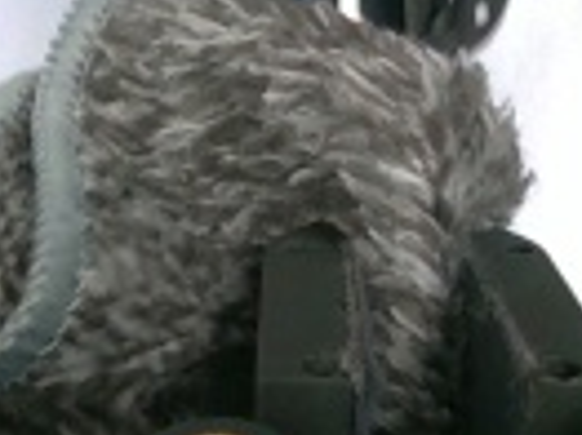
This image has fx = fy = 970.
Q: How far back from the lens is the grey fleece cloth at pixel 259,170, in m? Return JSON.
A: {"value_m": 0.092}
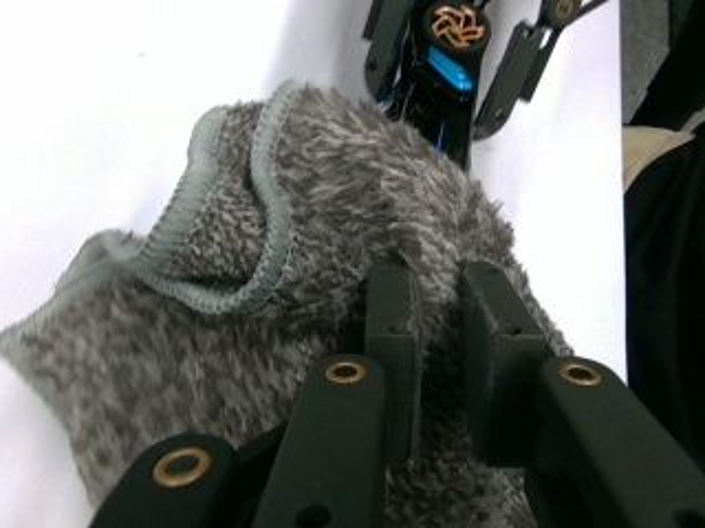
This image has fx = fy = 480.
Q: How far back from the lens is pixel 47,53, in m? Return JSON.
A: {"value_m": 0.207}
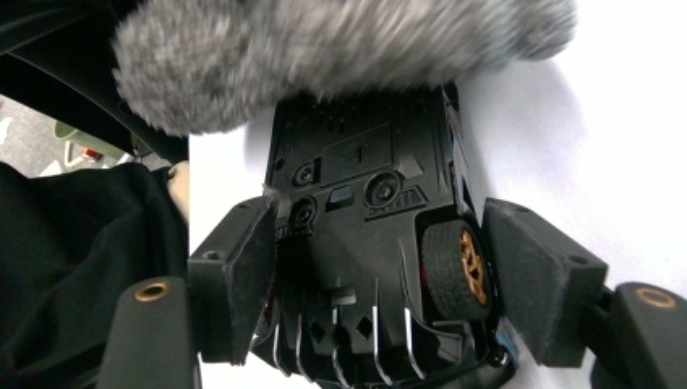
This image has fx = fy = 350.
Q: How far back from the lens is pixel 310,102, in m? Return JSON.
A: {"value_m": 0.121}
